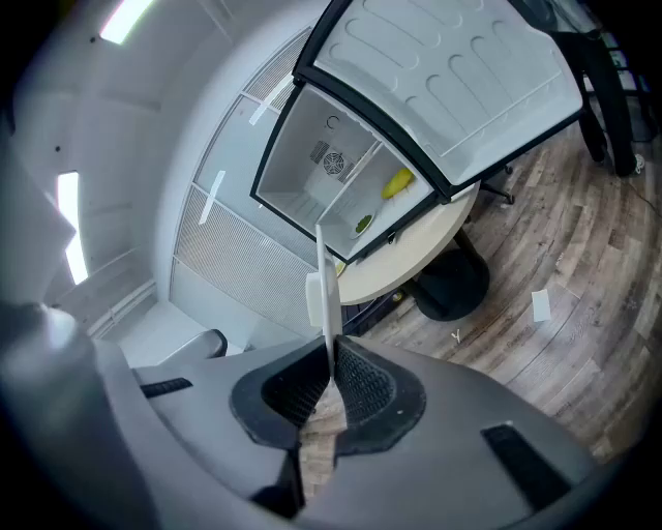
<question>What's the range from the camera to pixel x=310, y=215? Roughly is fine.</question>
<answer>0.59 m</answer>
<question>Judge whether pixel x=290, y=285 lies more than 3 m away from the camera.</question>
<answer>Nope</answer>
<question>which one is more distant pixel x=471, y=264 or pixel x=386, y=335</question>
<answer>Pixel x=386, y=335</answer>
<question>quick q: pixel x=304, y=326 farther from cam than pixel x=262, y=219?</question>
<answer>Yep</answer>
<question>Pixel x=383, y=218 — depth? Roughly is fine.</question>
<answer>0.50 m</answer>
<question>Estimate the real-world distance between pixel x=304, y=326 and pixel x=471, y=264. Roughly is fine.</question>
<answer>2.01 m</answer>
